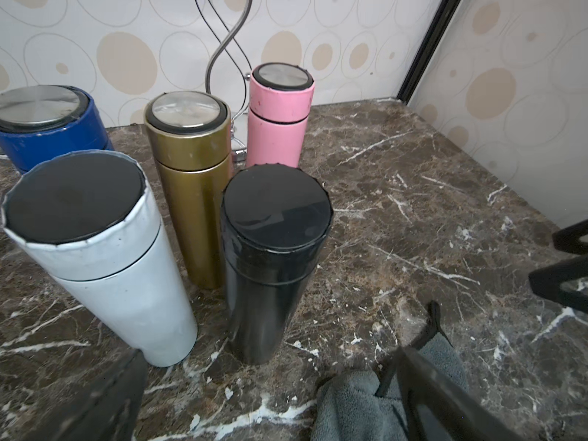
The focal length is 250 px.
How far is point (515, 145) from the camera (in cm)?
57.4
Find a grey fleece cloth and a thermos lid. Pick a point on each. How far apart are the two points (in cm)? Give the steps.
Grey fleece cloth: at (360, 418), depth ≈ 22.0 cm
Thermos lid: at (276, 75), depth ≈ 23.5 cm
Gap across the image ≈ 30.3 cm
Depth gap = 23.5 - 22.0 = 1.5 cm
Straight-line distance = √(gap across the image² + depth gap²) = √(30.3² + 1.5²) = 30.3 cm
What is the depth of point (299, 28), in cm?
56.1
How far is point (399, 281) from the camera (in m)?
0.370
